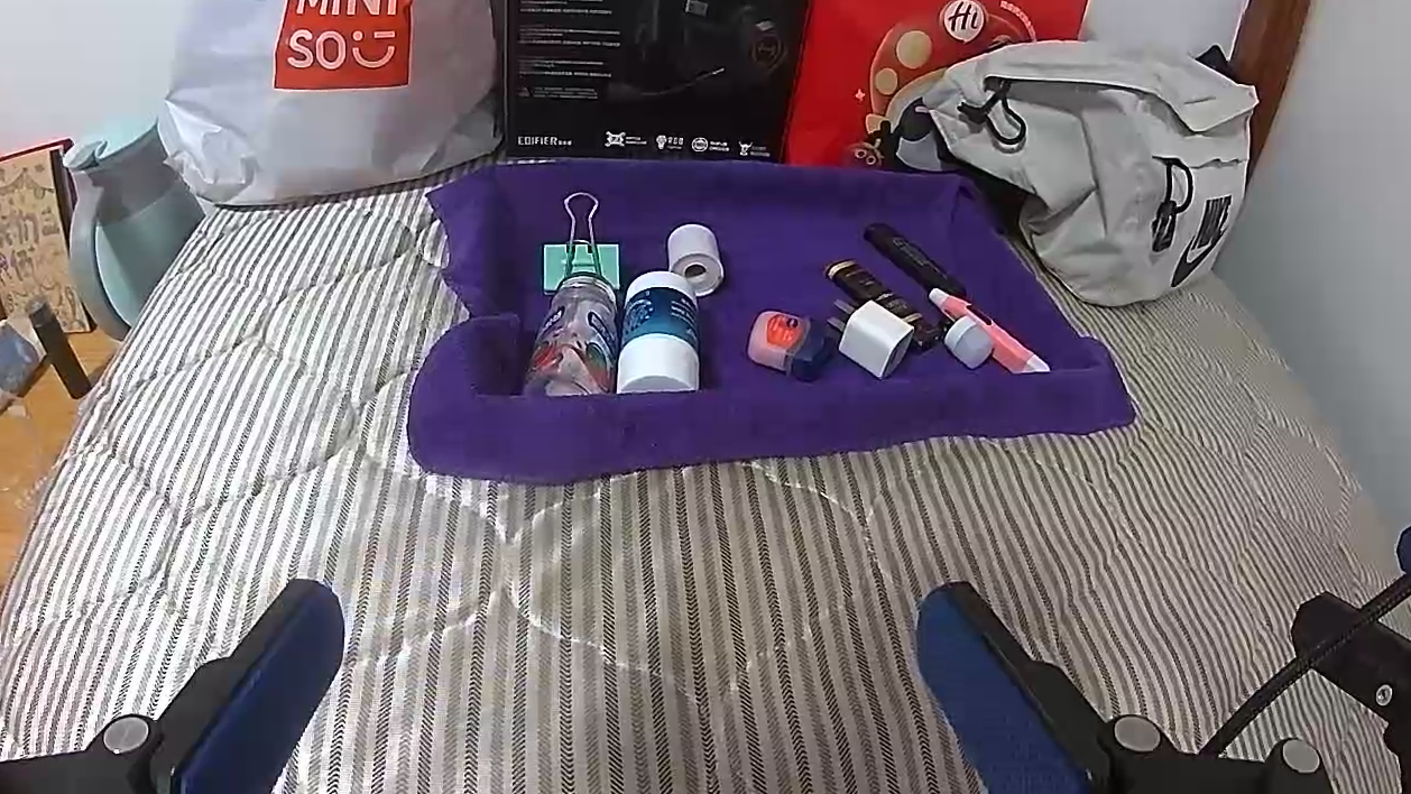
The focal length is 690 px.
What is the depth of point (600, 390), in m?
0.289
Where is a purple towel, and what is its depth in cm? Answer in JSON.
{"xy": [782, 225], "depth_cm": 43.8}
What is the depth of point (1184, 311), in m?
0.436
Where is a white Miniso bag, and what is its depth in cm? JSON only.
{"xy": [333, 63], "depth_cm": 35.5}
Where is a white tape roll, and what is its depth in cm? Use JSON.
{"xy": [694, 256], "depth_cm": 36.2}
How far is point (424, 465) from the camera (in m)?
0.286
